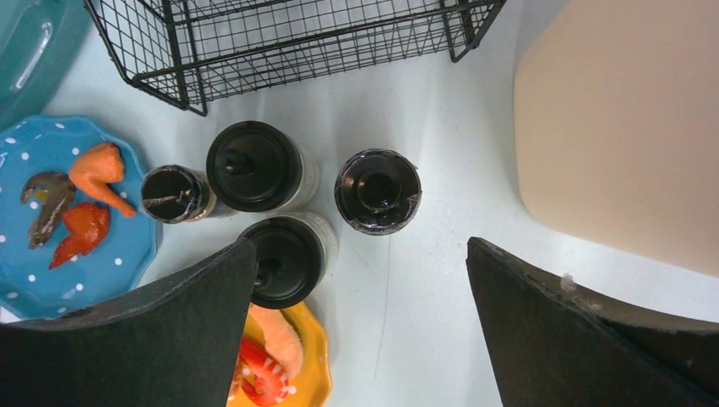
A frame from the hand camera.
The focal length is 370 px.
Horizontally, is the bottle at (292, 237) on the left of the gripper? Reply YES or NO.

YES

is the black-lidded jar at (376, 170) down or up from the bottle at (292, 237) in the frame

Up

